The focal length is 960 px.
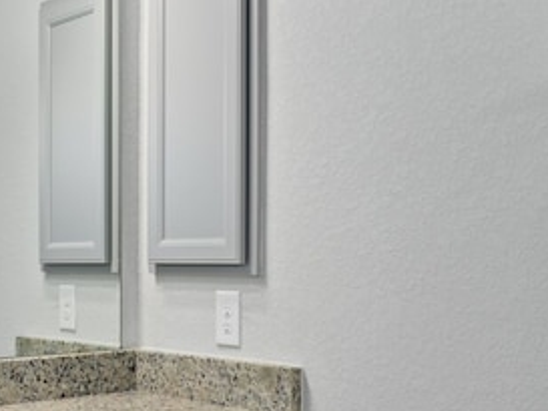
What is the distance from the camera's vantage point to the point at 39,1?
220cm

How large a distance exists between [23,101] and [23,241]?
1.04 ft

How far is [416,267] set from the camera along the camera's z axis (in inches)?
70.0

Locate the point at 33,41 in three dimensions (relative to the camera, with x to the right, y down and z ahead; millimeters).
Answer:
(-546, -371, 2181)

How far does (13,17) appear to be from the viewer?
84.5 inches

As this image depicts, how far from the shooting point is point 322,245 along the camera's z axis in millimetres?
1935

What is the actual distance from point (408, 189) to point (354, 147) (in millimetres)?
155

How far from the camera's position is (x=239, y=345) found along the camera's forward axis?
2071mm

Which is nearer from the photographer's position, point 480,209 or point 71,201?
point 480,209

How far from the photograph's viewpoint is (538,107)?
1.63m

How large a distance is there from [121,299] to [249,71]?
0.64 metres

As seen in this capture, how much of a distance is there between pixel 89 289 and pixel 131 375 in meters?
0.23

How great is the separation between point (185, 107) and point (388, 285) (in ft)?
2.19

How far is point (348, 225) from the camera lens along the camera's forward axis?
6.21ft

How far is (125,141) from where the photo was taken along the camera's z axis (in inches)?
91.2

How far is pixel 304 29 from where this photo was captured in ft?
6.56

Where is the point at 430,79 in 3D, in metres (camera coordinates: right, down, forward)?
(0.28, -0.23, 1.78)

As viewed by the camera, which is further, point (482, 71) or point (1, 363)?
point (1, 363)

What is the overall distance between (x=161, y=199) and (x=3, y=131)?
1.27ft

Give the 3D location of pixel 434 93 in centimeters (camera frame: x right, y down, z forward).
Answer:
(29, -20, 177)

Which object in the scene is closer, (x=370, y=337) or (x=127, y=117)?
(x=370, y=337)
